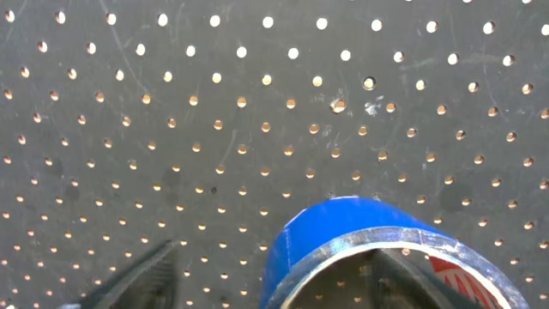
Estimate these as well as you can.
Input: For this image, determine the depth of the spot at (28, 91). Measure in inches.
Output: Its depth is about 6.0 inches.
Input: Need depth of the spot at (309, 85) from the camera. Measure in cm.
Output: That's 14.2 centimeters.
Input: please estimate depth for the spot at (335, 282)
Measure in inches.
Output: Around 7.1 inches.
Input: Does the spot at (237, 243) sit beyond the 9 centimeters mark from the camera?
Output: yes
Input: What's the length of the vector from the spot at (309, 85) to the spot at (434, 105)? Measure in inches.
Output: ~2.5 inches
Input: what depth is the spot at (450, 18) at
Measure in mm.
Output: I'd say 128 millimeters.
